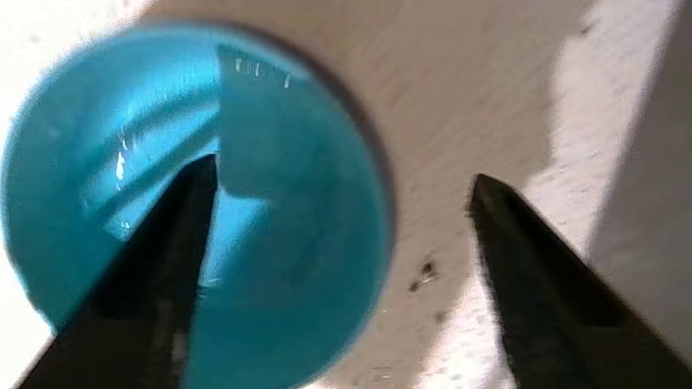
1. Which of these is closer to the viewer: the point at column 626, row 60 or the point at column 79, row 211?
point at column 79, row 211
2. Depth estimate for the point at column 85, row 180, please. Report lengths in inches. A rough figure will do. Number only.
7
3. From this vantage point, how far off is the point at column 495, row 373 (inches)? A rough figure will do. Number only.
9
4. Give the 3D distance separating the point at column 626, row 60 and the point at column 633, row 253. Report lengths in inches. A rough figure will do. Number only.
3
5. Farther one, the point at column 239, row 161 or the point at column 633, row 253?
point at column 633, row 253
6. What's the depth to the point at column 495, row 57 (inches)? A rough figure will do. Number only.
8
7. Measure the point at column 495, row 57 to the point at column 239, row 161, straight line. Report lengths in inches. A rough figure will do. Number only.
4
